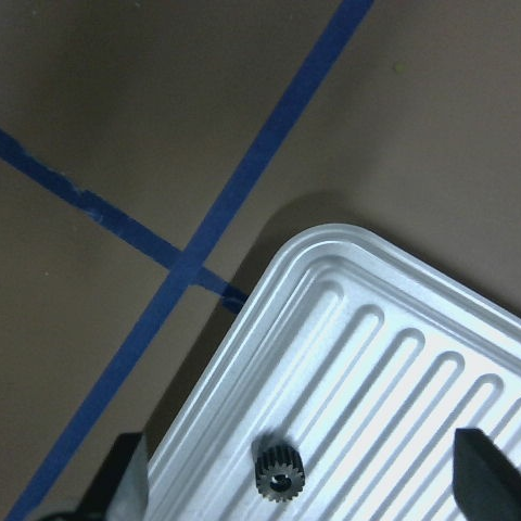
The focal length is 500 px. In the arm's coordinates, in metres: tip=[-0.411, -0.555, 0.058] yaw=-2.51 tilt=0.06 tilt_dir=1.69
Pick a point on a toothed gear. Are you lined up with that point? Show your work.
Toothed gear: at (280, 474)
Where the gripper would land: (290, 369)
Error right in the picture ≈ -0.005 m
Error up in the picture ≈ -0.049 m
Picture right, in the arm's axes = (cos(yaw), sin(yaw)) = (cos(-2.51), sin(-2.51)) = (-0.807, -0.590)
Picture up, in the arm's axes = (-sin(yaw), cos(yaw)) = (0.590, -0.807)
Move = error right × picture right + error up × picture up = -0.005 × (-0.807, -0.590) + (-0.049) × (0.590, -0.807) = (-0.025, 0.042) m
Target = tip + move = (-0.411, -0.555) + (-0.025, 0.042) = (-0.436, -0.513) m
Distance to move = √((-0.025)² + 0.042²) = 0.049 m
Lined up (within 0.02 m)? 0.049 ≥ 0.02, so no
